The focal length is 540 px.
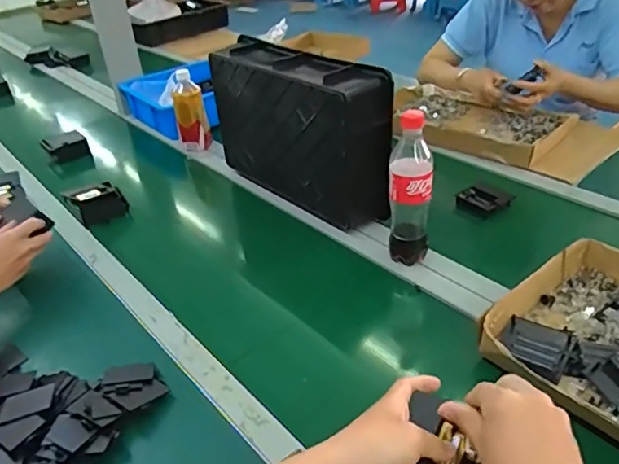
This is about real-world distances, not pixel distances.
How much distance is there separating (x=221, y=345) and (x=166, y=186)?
1.589ft

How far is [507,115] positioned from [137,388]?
1057 mm

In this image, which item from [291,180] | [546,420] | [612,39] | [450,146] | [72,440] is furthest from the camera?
[612,39]

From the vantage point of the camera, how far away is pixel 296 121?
0.926 meters

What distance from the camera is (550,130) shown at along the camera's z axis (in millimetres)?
1157

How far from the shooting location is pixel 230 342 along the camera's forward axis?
1.533m

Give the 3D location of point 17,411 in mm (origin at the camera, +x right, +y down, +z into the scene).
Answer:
(-355, 218, 658)

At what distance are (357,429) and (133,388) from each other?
33.7cm

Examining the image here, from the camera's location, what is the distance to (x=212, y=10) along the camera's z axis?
2.307m

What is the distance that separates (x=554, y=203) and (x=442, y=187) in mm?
195

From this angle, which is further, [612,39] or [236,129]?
[612,39]

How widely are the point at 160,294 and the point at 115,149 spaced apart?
0.443m

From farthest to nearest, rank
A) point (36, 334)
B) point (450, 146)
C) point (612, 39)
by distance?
point (612, 39), point (450, 146), point (36, 334)

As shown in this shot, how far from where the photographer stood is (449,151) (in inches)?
45.28

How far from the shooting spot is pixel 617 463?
0.545 meters

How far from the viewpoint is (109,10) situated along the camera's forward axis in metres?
1.516

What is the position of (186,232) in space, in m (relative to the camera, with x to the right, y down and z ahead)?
(-0.363, 0.001, 1.594)

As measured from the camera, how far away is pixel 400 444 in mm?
440

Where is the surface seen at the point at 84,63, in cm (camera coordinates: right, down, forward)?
(-87.7, -65.5, 210.9)

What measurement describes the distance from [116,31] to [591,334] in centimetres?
146.7

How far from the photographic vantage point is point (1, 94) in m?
1.866

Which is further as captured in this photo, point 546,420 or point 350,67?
point 350,67

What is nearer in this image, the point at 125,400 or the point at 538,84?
the point at 125,400
